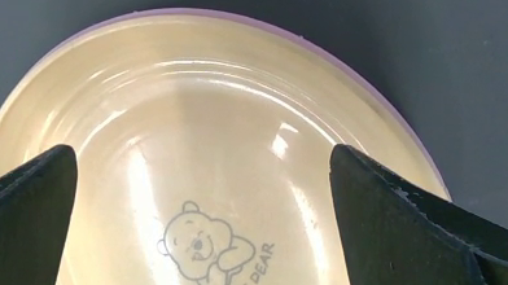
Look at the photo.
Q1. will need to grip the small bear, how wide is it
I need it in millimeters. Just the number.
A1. 35

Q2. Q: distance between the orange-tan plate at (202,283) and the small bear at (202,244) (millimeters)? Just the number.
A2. 18

